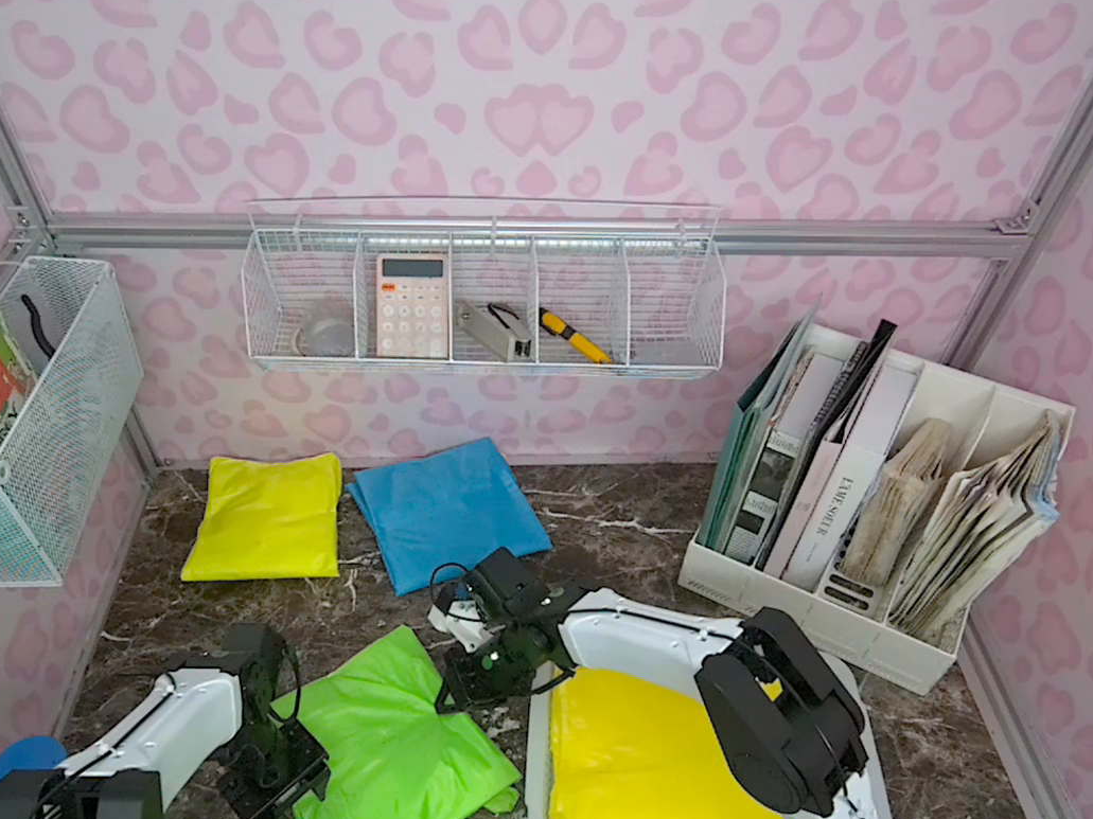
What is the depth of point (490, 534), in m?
1.114
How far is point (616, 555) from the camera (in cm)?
111.7
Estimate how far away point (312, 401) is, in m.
1.190
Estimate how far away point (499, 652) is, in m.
0.851
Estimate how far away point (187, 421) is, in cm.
121.5
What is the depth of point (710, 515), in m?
0.972
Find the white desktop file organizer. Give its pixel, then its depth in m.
(862, 492), 0.907 m
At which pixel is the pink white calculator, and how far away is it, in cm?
(411, 285), 96.6 cm
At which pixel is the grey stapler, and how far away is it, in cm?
(507, 336), 90.8 cm
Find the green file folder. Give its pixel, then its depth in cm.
(752, 417), 85.8 cm
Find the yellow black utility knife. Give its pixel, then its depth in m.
(552, 321), 1.014 m
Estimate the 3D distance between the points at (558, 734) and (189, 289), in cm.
74.1
